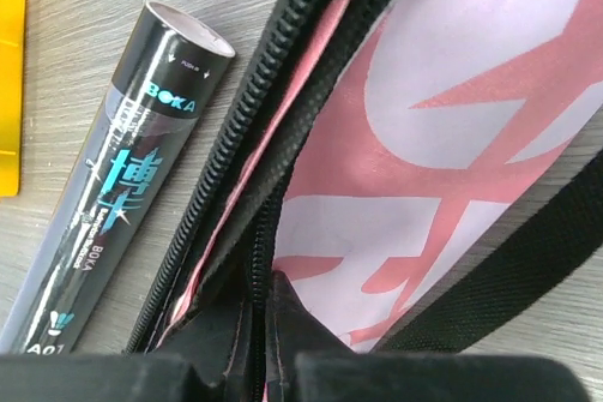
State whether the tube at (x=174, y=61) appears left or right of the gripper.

Left, I think.

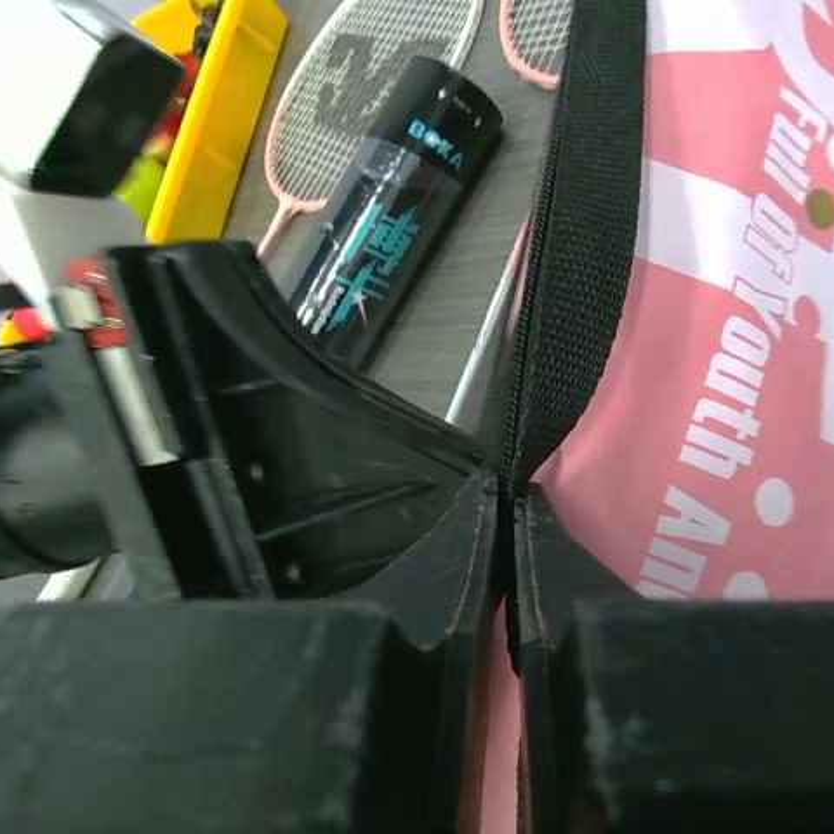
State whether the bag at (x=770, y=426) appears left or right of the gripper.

Right, I think.

